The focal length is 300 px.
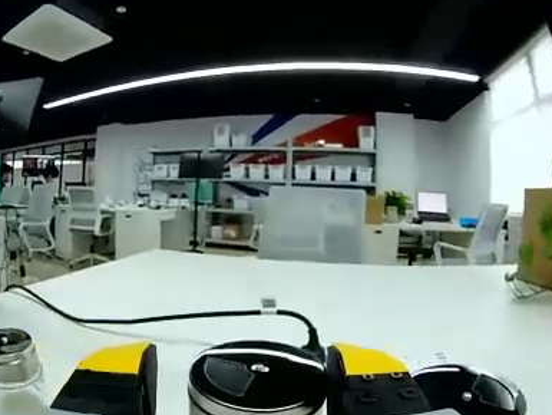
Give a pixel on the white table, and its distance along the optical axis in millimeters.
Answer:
(390, 305), 528 millimeters

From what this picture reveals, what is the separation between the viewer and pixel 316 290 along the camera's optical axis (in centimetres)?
62.4

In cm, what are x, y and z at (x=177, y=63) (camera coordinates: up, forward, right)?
(193.6, 357.1, -128.3)

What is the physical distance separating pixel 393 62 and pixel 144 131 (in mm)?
4212

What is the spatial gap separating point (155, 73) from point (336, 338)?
433.1cm

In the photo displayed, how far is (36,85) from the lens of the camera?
1.227m

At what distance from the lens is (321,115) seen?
5141mm

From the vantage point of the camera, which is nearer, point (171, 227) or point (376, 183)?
point (171, 227)

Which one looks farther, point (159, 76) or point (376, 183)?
point (376, 183)

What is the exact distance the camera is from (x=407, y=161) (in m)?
4.703

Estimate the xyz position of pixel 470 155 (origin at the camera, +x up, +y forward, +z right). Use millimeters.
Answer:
(768, 3827, 2960)

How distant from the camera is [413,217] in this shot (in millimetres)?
2960

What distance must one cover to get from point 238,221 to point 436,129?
3.889m

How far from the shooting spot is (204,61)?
3.547m

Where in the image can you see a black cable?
(175,319)

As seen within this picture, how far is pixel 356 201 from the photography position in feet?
4.224

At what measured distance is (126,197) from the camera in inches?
190.56

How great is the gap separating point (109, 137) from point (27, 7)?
3.288 m

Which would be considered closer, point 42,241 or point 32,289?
point 32,289
